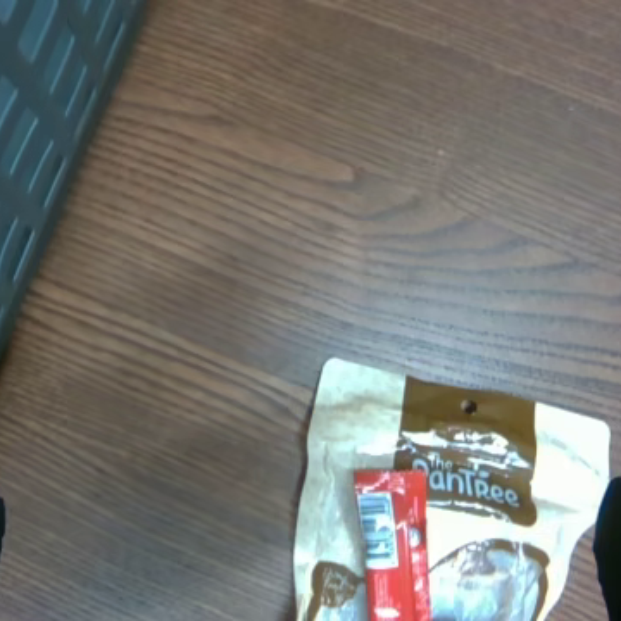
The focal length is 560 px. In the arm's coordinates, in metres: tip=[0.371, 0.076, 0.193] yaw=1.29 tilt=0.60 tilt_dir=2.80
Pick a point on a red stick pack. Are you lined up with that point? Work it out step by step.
Red stick pack: pixel (388, 490)
Spot straight below the gripper: (273, 432)
Error right in the picture ≈ 0.054 m
Error up in the picture ≈ -0.024 m
Picture right, in the arm's axes = (cos(yaw), sin(yaw)) = (cos(1.29), sin(1.29)) = (0.277, 0.961)
Picture up, in the arm's axes = (-sin(yaw), cos(yaw)) = (-0.961, 0.277)
Move = error right × picture right + error up × picture up = 0.054 × (0.277, 0.961) + (-0.024) × (-0.961, 0.277) = (0.038, 0.045) m
New position = tip + move = (0.371, 0.076) + (0.038, 0.045) = (0.409, 0.121) m
Length of the move = √(0.038² + 0.045²) = 0.059 m
Lined up (within 0.02 m)? 0.059 ≥ 0.02, so no
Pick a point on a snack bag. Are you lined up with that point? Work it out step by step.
Snack bag: pixel (513, 456)
Spot straight below the gripper: (273, 432)
Error right in the picture ≈ 0.118 m
Error up in the picture ≈ -0.010 m
Picture right, in the arm's axes = (cos(yaw), sin(yaw)) = (cos(1.29), sin(1.29)) = (0.277, 0.961)
Picture up, in the arm's axes = (-sin(yaw), cos(yaw)) = (-0.961, 0.277)
Move = error right × picture right + error up × picture up = 0.118 × (0.277, 0.961) + (-0.010) × (-0.961, 0.277) = (0.042, 0.111) m
New position = tip + move = (0.371, 0.076) + (0.042, 0.111) = (0.413, 0.187) m
Length of the move = √(0.042² + 0.111²) = 0.119 m
Lined up (within 0.02 m)? 0.119 ≥ 0.02, so no
